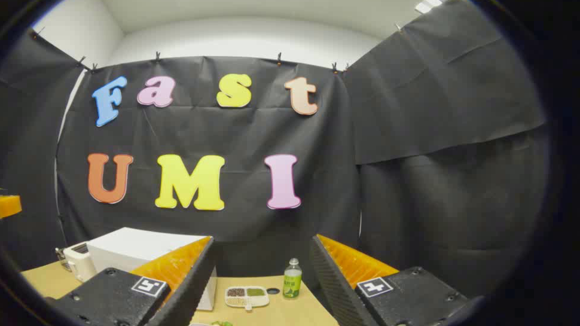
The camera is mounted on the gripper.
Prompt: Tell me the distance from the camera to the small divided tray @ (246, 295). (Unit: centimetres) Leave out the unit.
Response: 54.0

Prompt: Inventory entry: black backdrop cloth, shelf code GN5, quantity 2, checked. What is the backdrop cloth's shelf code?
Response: GN5

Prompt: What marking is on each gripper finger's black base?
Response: A black and white square marker

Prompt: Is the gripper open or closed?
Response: The gripper is open.

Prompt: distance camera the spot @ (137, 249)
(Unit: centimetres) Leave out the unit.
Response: 40.5

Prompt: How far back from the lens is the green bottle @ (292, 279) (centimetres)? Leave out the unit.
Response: 53.5

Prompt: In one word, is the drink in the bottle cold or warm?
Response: Can't tell; a photo doesn't show temperature.

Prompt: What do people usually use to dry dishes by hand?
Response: A dish towel

